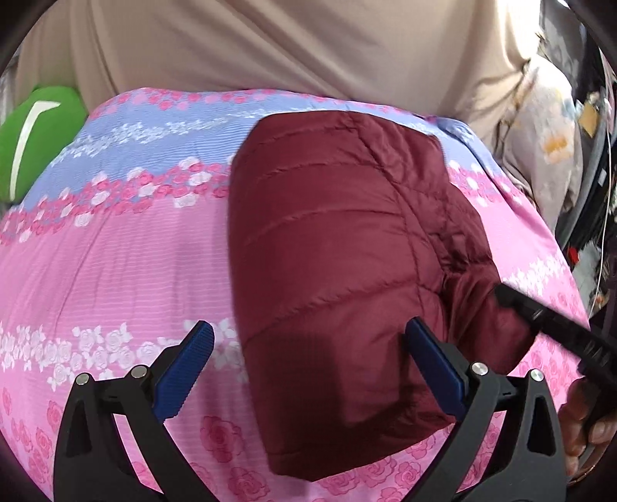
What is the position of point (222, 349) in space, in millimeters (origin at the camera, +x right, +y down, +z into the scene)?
(-72, 83, 183)

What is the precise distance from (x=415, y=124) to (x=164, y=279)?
2.212ft

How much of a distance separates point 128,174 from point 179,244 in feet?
0.722

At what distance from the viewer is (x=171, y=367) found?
70 mm

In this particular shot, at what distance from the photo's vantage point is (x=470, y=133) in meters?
0.504

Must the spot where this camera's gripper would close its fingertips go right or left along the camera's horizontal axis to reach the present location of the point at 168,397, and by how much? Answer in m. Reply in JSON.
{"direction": "left", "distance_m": 0.049}

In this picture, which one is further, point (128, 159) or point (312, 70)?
point (312, 70)

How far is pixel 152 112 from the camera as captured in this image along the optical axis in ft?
1.300

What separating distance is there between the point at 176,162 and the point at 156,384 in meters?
0.395

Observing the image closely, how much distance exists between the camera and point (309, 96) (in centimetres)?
51.5

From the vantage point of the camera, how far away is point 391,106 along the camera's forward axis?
0.579 meters

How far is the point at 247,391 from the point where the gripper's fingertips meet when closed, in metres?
0.100

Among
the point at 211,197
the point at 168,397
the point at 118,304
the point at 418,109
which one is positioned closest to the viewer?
the point at 168,397

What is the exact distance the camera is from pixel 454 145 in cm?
50.9

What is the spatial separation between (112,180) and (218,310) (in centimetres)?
33.4

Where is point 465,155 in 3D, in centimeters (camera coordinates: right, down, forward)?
(42.7, -25.8, 49.5)

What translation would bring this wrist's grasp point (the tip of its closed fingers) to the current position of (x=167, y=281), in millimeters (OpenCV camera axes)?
(-141, -5, 81)

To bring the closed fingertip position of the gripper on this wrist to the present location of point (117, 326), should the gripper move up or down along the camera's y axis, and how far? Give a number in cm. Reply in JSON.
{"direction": "down", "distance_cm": 3.7}

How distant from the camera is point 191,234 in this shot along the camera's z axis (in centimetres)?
25.9

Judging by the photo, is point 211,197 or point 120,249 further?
point 211,197

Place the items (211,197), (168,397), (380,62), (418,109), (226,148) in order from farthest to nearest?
(418,109), (380,62), (226,148), (211,197), (168,397)

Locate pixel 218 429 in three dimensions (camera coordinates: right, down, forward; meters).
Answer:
(-0.071, 0.141, 0.140)

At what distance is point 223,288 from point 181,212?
13.7 centimetres

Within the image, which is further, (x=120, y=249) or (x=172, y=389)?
(x=120, y=249)

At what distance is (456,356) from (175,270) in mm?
247

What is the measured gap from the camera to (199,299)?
0.207m

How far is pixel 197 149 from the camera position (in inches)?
14.77
